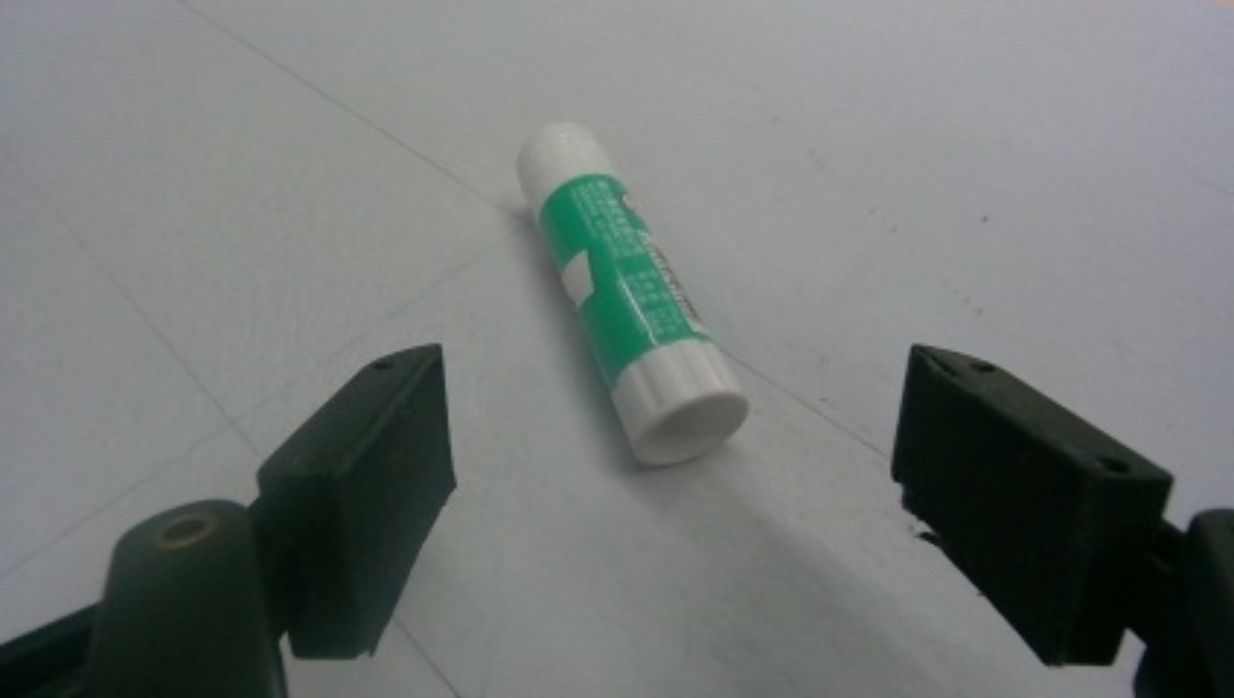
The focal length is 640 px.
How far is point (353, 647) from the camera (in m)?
0.069
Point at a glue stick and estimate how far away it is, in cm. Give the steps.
Location: (630, 309)
Edges: (580, 314), (668, 270)
Apparent size = √((668 - 580)² + (314 - 270)²) = 98 px
True size ≈ 2.2 cm
Depth = focal length × true size / apparent size = 640 × 2.2 / 98 = 14.4 cm
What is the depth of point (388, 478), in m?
0.077
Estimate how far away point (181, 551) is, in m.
0.059
